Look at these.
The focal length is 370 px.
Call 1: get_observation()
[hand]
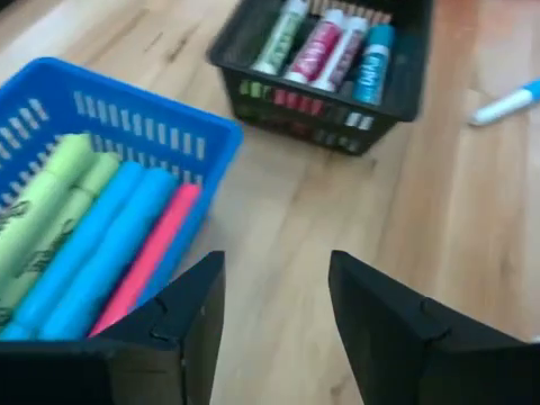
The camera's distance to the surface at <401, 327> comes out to 6.9 centimeters.
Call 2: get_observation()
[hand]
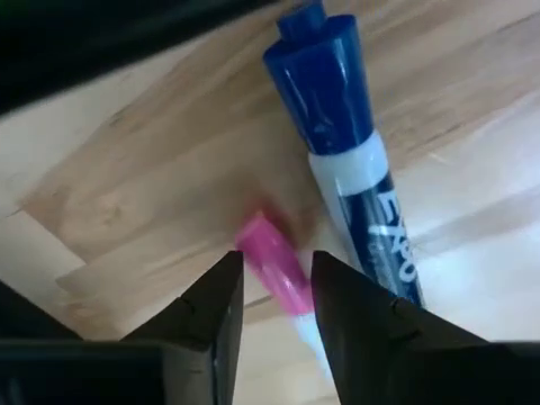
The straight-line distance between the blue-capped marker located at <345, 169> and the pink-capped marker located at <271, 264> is 4.0 centimeters.
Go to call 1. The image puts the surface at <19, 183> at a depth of 17.8 centimeters.
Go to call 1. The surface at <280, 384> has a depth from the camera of 16.3 centimeters.
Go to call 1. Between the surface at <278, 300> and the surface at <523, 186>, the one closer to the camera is the surface at <278, 300>.
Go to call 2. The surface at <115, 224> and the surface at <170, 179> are 2.4 centimeters apart.
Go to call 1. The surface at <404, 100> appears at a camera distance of 19.8 centimeters.
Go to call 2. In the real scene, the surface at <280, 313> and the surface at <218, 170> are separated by 6.2 centimeters, point to point.
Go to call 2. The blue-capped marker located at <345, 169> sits 7.8 centimeters from the camera.
